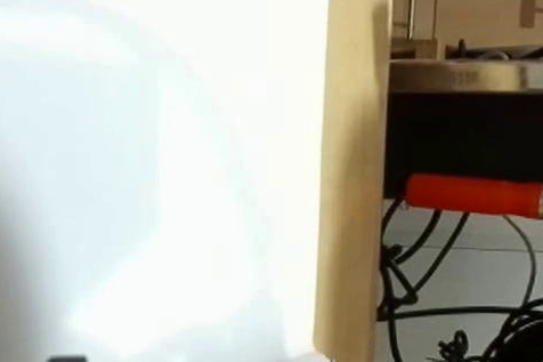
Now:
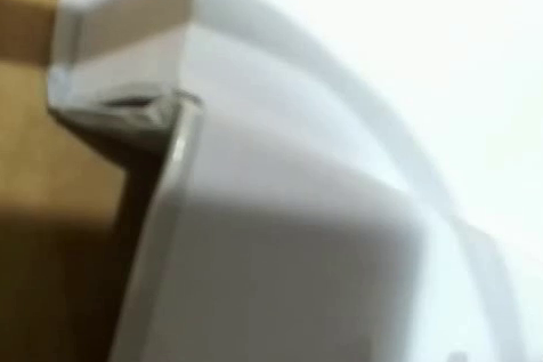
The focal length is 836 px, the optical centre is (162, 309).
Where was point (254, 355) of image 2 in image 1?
out of view
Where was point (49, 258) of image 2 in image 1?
out of view
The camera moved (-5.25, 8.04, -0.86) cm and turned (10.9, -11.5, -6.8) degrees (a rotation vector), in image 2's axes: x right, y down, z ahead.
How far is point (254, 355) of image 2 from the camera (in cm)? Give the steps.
Match in image 1: out of view, so can't triangulate
Depth ≈ 15.7 cm
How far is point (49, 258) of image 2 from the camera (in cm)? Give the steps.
Match in image 1: out of view, so can't triangulate
Depth ≈ 14.9 cm
